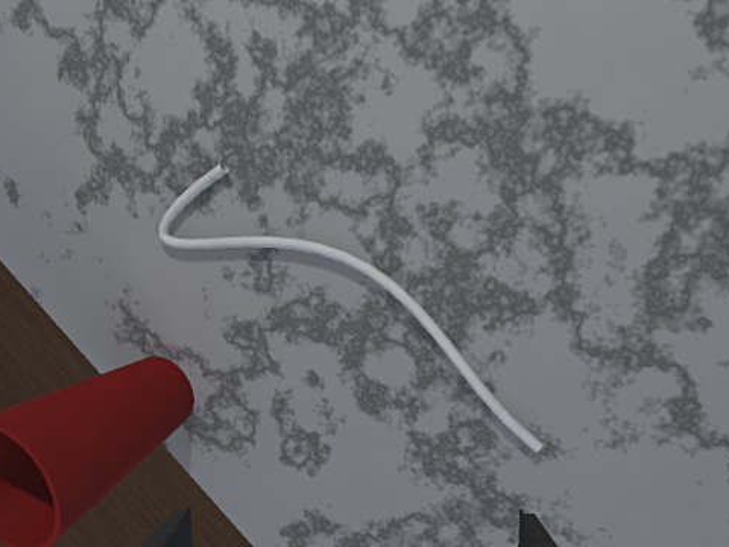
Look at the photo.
How far off is the cup @ (x=67, y=450) from whoever took this picture?
[A] 5.1 cm
[B] 10.5 cm
[C] 21.4 cm
[D] 43.8 cm
C
Calculate the distance from point (x=113, y=134) to the cup @ (x=67, y=450).
[A] 11.3 cm
[B] 23.2 cm
[C] 16.2 cm
[D] 7.9 cm
C
How far apart are point (x=230, y=297) and point (x=143, y=521) in real space, point to point?
[A] 182.3 cm
[B] 87.3 cm
A
how far away is point (x=135, y=259) from the camera in this shot
[A] 28.5 cm
[B] 6.8 cm
[C] 13.9 cm
A
Depth reading at point (x=230, y=297)?
[A] 74.0 cm
[B] 26.8 cm
[C] 44.5 cm
B
